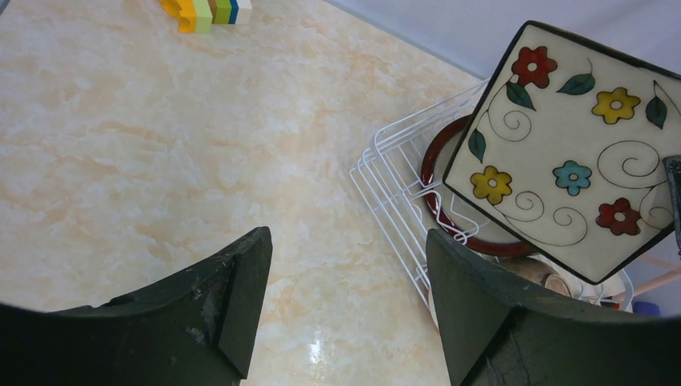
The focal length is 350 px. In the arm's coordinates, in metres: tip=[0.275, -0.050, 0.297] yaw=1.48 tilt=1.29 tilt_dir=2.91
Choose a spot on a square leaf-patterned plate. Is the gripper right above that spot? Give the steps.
Square leaf-patterned plate: at (573, 133)
Where the gripper would land: (232, 296)
Gap right in the picture ≈ 0.273 m
Gap up in the picture ≈ 0.149 m
Picture right, in the arm's axes = (cos(yaw), sin(yaw)) = (cos(1.48), sin(1.48)) = (0.091, 0.996)
Picture up, in the arm's axes = (-sin(yaw), cos(yaw)) = (-0.996, 0.091)
Move = gap right · picture right + gap up · picture up = 0.273 · (0.091, 0.996) + 0.149 · (-0.996, 0.091) = (-0.124, 0.285) m
Target = tip + move = (0.275, -0.050) + (-0.124, 0.285) = (0.151, 0.235) m
Length of the move = √((-0.124)² + 0.285²) = 0.311 m
Lined up (within 0.02 m)? 0.311 ≥ 0.02, so no
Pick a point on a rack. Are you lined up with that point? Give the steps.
Rack: at (384, 173)
Where the gripper would land: (232, 296)
Gap right in the picture ≈ 0.201 m
Gap up in the picture ≈ 0.190 m
Picture right, in the arm's axes = (cos(yaw), sin(yaw)) = (cos(1.48), sin(1.48)) = (0.091, 0.996)
Picture up, in the arm's axes = (-sin(yaw), cos(yaw)) = (-0.996, 0.091)
Move = gap right · picture right + gap up · picture up = 0.201 · (0.091, 0.996) + 0.190 · (-0.996, 0.091) = (-0.171, 0.217) m
Target = tip + move = (0.275, -0.050) + (-0.171, 0.217) = (0.104, 0.167) m
Length of the move = √((-0.171)² + 0.217²) = 0.276 m
Lined up (within 0.02 m)? 0.276 ≥ 0.02, so no
